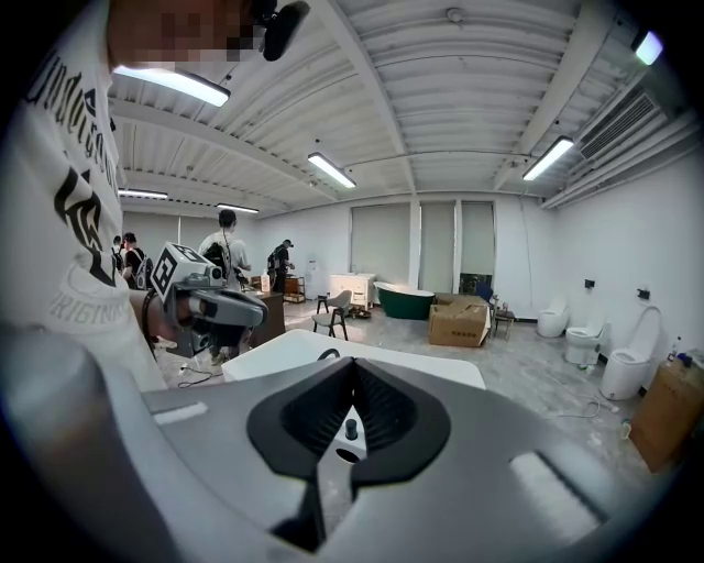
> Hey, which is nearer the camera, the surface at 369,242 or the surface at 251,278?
the surface at 369,242
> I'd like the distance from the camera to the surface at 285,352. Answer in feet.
~3.7 ft
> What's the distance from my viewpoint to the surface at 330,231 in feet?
~15.2 ft
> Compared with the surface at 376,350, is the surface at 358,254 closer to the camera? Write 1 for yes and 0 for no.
0
